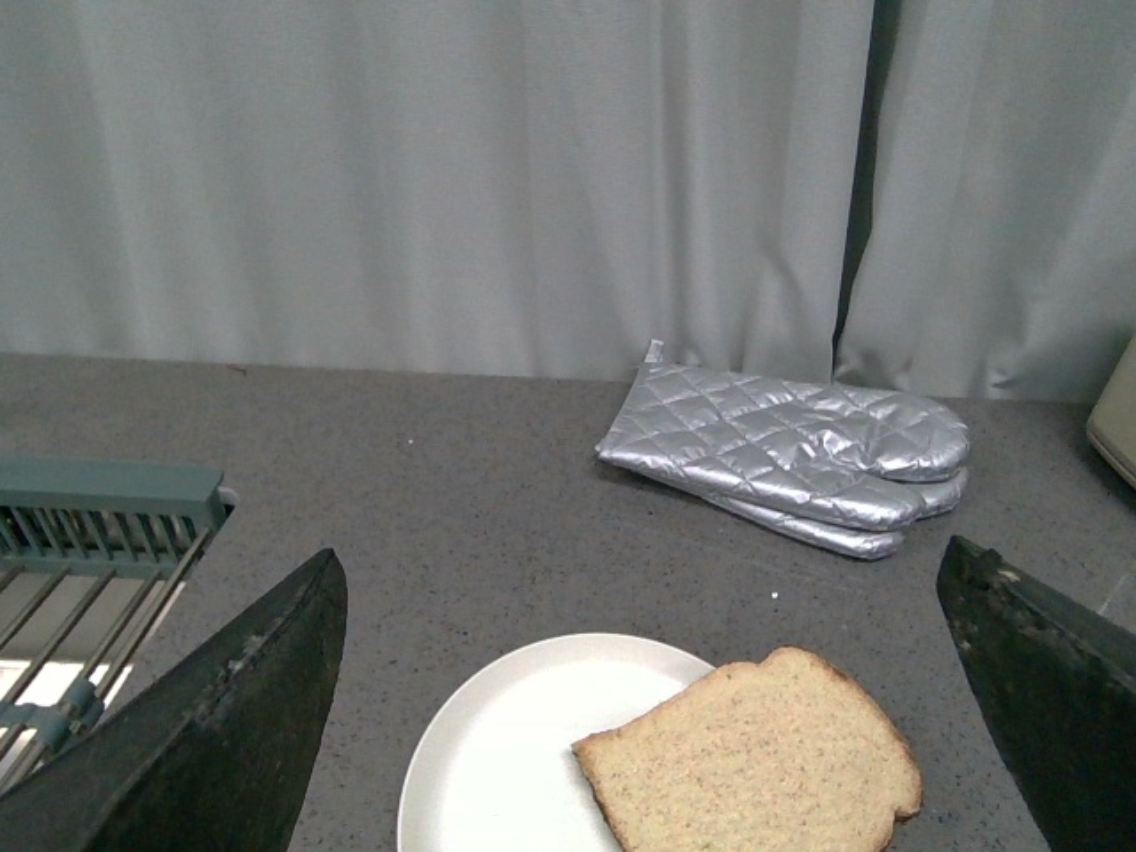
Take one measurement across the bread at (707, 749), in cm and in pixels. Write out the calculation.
True size ≈ 15.3 cm
Opposite edges: (574, 749), (907, 749)
Size in the image = 907 - 574 = 333 px
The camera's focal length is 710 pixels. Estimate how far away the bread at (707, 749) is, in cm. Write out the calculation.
Distance = focal length · true size / size in the image = 710 · 15.3 / 333 = 32.6 cm
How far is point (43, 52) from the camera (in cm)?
51.7
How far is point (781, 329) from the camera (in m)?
0.619
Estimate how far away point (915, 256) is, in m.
0.567
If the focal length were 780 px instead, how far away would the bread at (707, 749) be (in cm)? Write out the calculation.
Distance = focal length · true size / size in the image = 780 · 15.3 / 333 = 35.8 cm
